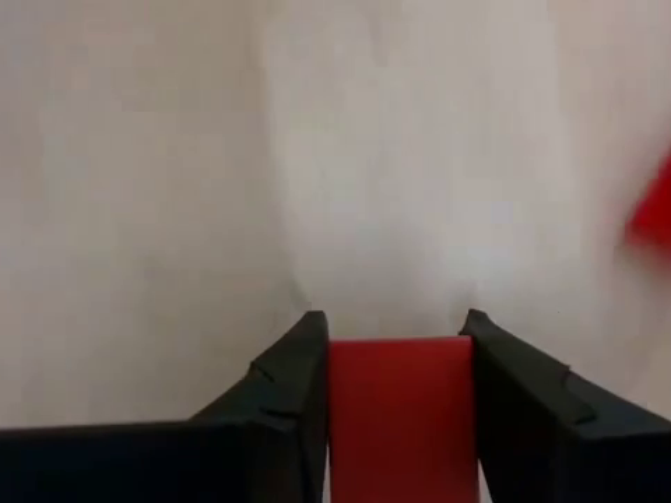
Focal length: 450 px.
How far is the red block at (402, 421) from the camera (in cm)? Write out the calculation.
True size ≈ 2.7 cm
Edge pixels: (329, 424), (473, 419)
Size in the image = √((473 - 329)² + (424 - 419)²) = 144 px
Depth = focal length · true size / size in the image = 450 · 2.7 / 144 = 8.4 cm
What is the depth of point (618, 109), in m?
0.146
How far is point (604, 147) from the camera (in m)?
0.145
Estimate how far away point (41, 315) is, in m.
0.139
